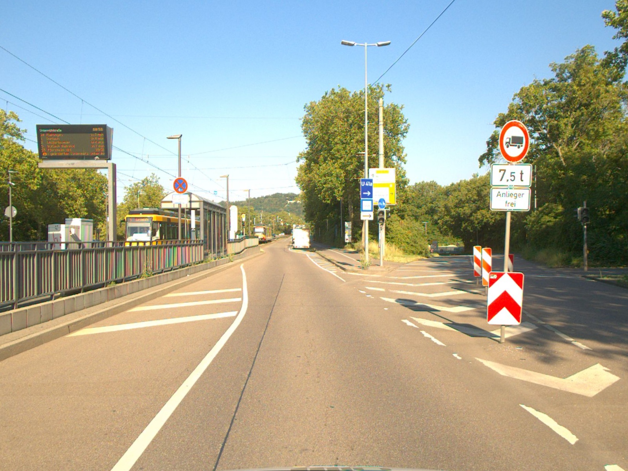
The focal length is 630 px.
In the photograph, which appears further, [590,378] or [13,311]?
[13,311]

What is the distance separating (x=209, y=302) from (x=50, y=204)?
196 ft

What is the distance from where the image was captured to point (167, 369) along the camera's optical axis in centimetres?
779

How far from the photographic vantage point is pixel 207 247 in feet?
93.2

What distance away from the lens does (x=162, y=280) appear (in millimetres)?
18544

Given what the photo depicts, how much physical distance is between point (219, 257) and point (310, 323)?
2028 cm

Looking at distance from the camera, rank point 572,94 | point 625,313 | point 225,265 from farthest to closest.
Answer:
point 572,94 > point 225,265 > point 625,313

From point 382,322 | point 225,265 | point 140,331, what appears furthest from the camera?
point 225,265

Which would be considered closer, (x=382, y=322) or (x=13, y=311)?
(x=13, y=311)

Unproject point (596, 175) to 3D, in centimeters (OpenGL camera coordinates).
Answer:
(1586, 323, -3568)

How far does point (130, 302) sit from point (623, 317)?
1099 centimetres

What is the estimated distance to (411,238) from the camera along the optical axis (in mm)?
75770

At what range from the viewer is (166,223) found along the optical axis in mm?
48493

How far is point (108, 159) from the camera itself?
1486 centimetres

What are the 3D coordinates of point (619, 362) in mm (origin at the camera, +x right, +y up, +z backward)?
(4104, -1624, -8579)

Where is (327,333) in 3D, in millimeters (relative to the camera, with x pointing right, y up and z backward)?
(240, -1624, -11090)

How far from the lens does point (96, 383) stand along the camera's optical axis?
7049mm

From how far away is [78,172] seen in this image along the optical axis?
14.8 meters

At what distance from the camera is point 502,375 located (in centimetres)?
759

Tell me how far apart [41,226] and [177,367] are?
6703 cm

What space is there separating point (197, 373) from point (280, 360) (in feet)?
3.96

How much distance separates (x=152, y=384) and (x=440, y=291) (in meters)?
14.6

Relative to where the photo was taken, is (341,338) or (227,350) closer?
(227,350)
